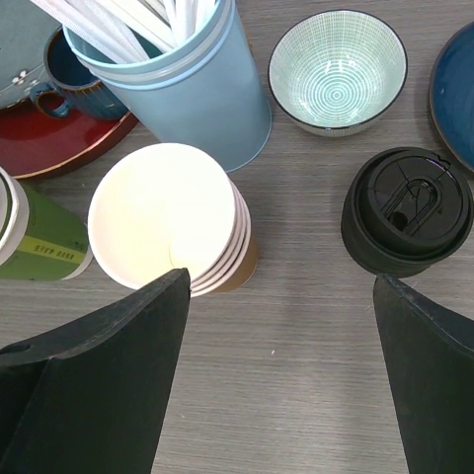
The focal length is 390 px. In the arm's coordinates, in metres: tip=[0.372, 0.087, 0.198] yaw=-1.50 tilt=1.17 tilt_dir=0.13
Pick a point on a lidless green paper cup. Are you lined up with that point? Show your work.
Lidless green paper cup: pixel (51, 251)
Spot straight below the gripper: (316, 320)
Gap right in the picture ≈ -0.195 m
Gap up in the picture ≈ 0.047 m
Picture right, in the arm's axes = (cos(yaw), sin(yaw)) = (cos(-1.50), sin(-1.50)) = (0.071, -0.997)
Picture up, in the arm's axes = (-sin(yaw), cos(yaw)) = (0.997, 0.071)
Move = gap right × picture right + gap up × picture up = -0.195 × (0.071, -0.997) + 0.047 × (0.997, 0.071) = (0.033, 0.198) m
New position = tip + move = (0.372, 0.087) + (0.033, 0.198) = (0.405, 0.285) m
Distance to move = √(0.033² + 0.198²) = 0.201 m
Lined up (within 0.02 m)? 0.201 ≥ 0.02, so no
